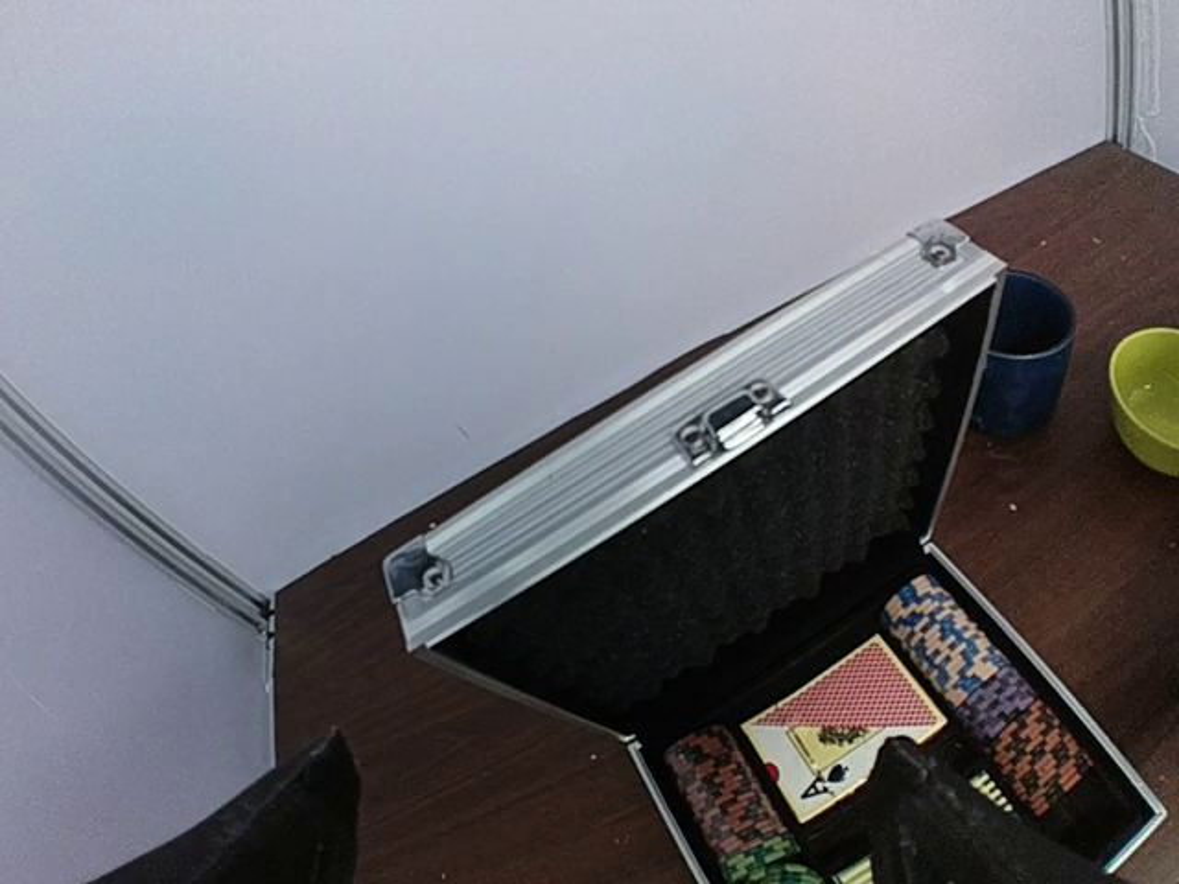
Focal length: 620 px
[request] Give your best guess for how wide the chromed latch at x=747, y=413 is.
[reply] Measured across, the chromed latch at x=747, y=413 comes to 1.2 cm.
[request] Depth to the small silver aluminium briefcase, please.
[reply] From the lens, the small silver aluminium briefcase is about 22.0 cm away.
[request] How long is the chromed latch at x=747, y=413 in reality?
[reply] The longest visible dimension of the chromed latch at x=747, y=413 is 2.9 cm.
